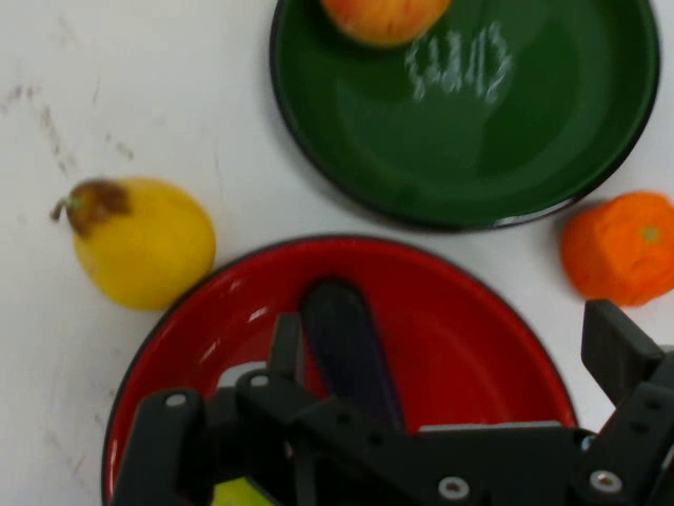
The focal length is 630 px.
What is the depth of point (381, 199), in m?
0.35
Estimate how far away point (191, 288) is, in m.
0.34
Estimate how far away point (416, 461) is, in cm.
10.0
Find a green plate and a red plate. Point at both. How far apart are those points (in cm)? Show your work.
Green plate: pixel (488, 123), depth ≈ 38.0 cm
Red plate: pixel (469, 364), depth ≈ 34.9 cm
Difference in the image plane ≈ 13.9 cm
Depth difference = 38.0 - 34.9 = 3.1 cm
Total distance = √(difference in the image plane² + depth difference²) = √(13.9² + 3.1²) = 14.2 cm
